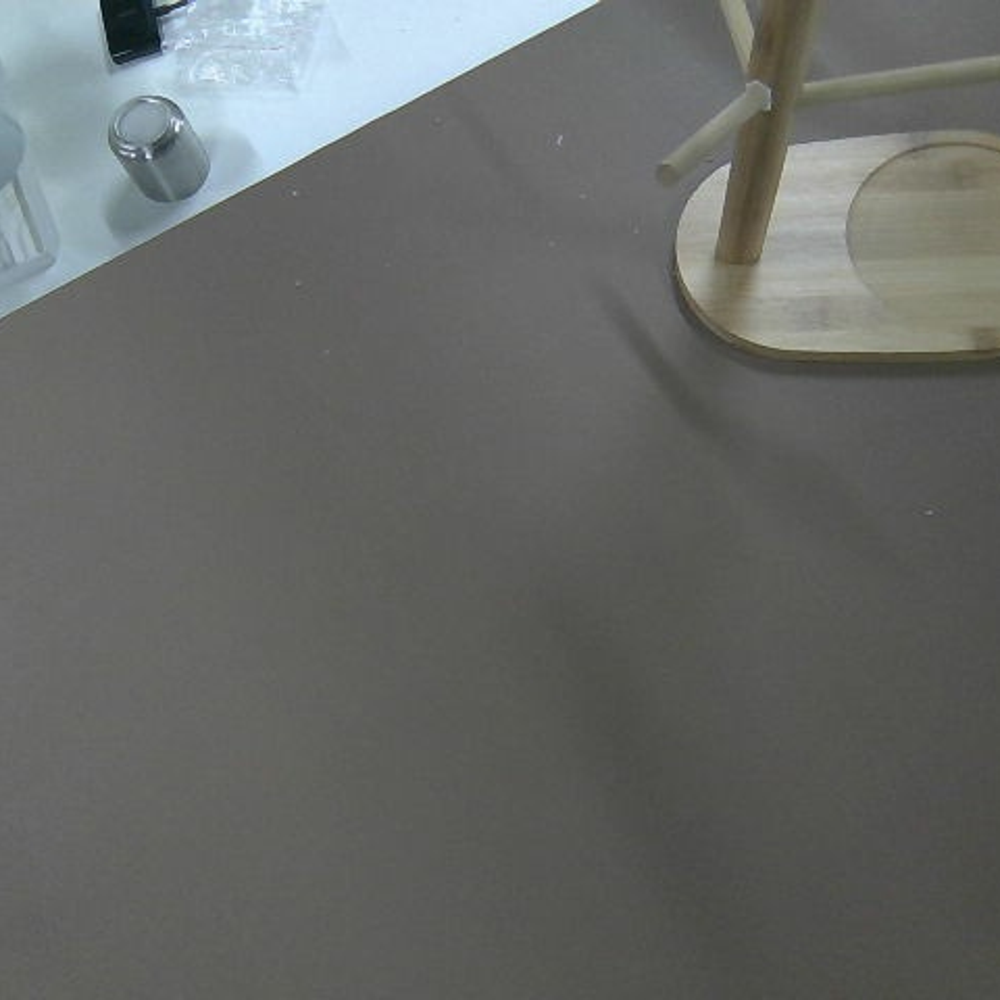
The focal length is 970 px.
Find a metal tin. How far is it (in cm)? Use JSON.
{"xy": [155, 144], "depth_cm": 67.1}
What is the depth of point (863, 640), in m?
0.46
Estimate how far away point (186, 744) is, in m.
0.48
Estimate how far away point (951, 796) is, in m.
0.43
